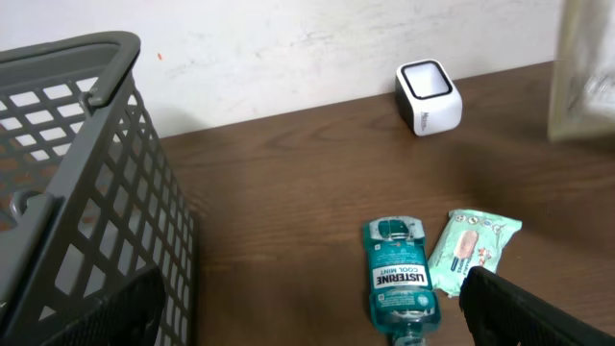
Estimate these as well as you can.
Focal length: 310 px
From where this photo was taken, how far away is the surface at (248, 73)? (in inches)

About 23.9 in.

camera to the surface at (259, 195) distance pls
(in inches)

About 20.1 in.

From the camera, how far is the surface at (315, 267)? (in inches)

About 15.9 in.

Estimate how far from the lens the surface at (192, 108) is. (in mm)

About 642 mm.

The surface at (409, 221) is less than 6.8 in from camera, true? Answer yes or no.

No.

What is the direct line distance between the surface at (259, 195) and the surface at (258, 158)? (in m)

About 0.094 m.

